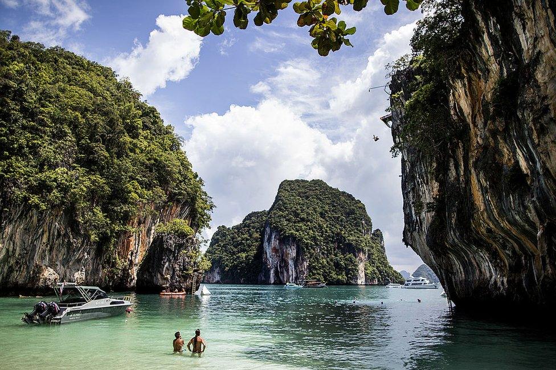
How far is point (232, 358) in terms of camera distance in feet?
34.0

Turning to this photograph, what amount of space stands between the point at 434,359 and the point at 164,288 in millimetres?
32259

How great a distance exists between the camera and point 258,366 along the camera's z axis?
30.8 feet

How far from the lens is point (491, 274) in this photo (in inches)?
695

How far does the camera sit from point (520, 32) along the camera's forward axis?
30.1ft

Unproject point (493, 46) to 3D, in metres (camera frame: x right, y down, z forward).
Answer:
(6.21, -3.99, 10.91)

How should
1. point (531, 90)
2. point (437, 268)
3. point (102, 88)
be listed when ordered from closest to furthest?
point (531, 90)
point (437, 268)
point (102, 88)

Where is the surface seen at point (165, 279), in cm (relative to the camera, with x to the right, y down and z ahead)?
(-1126, 943, 3784)

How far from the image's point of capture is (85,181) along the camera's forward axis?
99.2 ft

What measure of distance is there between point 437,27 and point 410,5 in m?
13.6

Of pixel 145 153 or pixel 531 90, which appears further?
pixel 145 153

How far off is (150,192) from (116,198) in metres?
4.71

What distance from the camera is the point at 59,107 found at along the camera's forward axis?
1223 inches

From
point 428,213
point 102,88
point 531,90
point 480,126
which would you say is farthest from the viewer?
point 102,88

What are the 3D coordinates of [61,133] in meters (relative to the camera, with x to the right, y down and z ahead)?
(-17.19, -4.10, 30.06)

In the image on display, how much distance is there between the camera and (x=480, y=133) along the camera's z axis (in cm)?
1273

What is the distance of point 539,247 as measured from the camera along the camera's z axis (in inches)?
450

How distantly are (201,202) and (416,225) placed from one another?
1243 inches

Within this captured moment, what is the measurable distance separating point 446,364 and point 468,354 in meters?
1.65

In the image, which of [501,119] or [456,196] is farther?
[456,196]

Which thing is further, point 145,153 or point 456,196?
point 145,153

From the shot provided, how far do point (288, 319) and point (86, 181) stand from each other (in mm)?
20226

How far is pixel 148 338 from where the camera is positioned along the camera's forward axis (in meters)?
13.1
